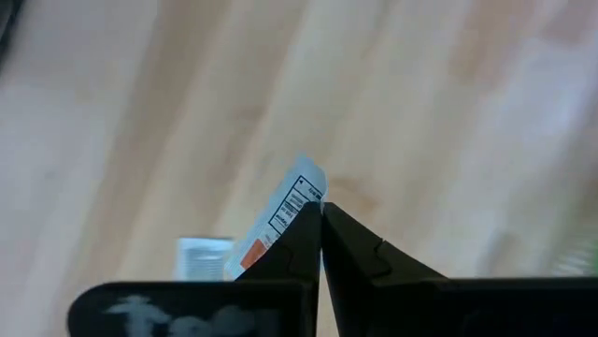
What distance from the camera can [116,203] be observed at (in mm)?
177

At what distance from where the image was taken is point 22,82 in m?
0.164

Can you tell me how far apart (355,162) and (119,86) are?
5.66 inches

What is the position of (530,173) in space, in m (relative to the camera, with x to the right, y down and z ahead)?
(0.157, 0.004, 0.204)

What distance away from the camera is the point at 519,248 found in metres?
0.209

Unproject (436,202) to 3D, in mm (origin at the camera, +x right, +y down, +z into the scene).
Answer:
(91, 22, 198)

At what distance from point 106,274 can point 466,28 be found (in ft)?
0.877

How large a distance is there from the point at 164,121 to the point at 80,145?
0.049m

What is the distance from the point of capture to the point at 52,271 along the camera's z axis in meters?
0.178

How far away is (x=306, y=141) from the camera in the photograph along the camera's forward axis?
185 mm

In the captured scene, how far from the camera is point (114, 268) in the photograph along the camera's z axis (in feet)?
0.594

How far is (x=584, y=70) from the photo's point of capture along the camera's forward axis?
0.200 m

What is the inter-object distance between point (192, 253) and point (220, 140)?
0.069 m

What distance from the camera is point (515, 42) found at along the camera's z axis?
0.193 metres

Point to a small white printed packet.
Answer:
(298, 198)

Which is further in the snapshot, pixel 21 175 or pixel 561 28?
pixel 561 28
